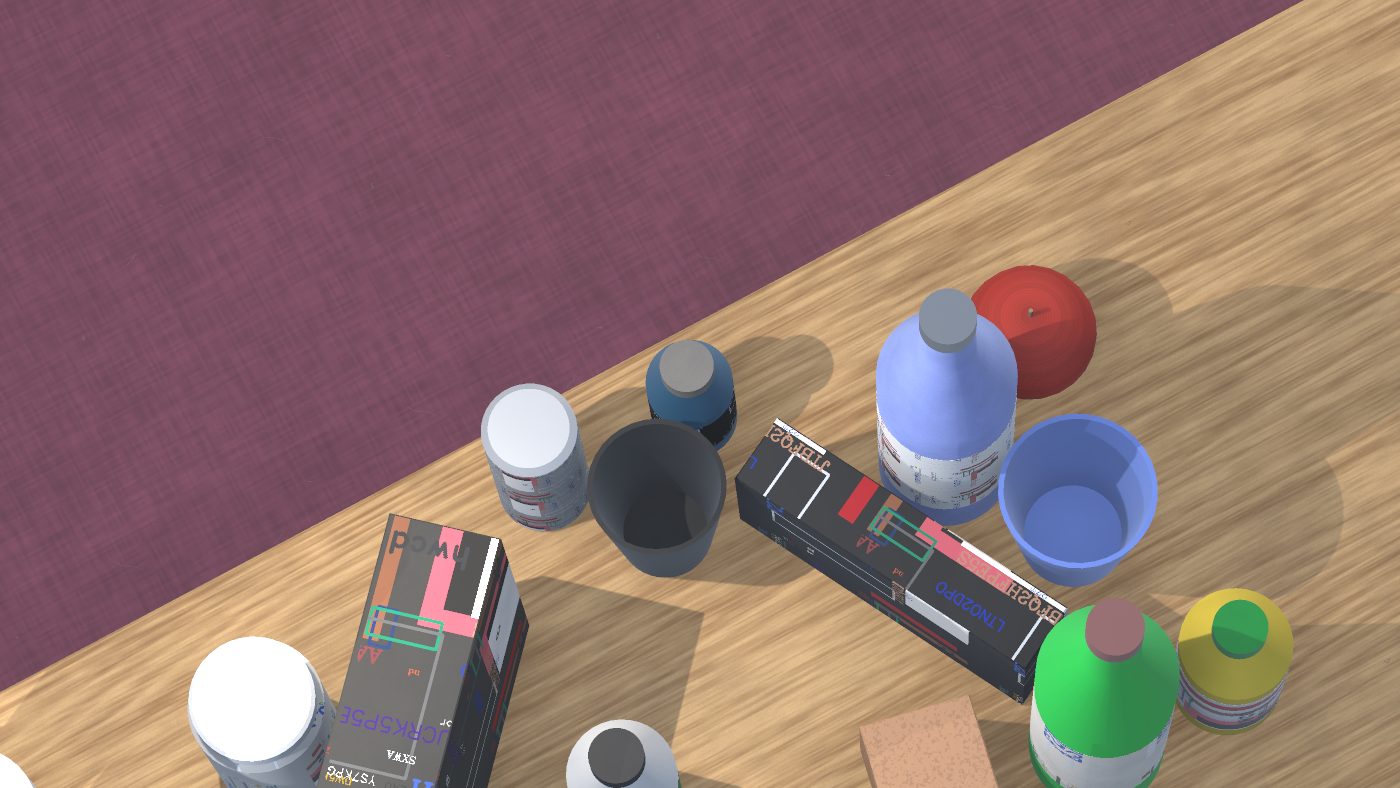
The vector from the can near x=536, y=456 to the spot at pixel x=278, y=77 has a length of 1.00 m.
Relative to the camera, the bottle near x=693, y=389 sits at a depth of 2.92 m.
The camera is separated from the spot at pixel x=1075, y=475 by 2.99 m.
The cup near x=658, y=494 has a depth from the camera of 3.01 m.
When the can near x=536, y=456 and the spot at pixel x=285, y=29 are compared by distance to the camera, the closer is the can near x=536, y=456.
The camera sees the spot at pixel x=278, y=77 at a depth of 3.82 m.
